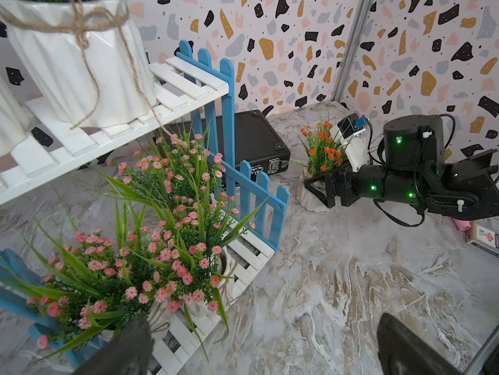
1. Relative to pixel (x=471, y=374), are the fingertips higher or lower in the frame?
The fingertips are higher in the frame.
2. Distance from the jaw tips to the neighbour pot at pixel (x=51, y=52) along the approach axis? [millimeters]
Approx. 119 mm.
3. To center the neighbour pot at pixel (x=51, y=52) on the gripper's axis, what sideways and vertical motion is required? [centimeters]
Go 14.7 cm left and 10.3 cm up.
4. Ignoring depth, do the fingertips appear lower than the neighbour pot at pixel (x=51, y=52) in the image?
Yes.
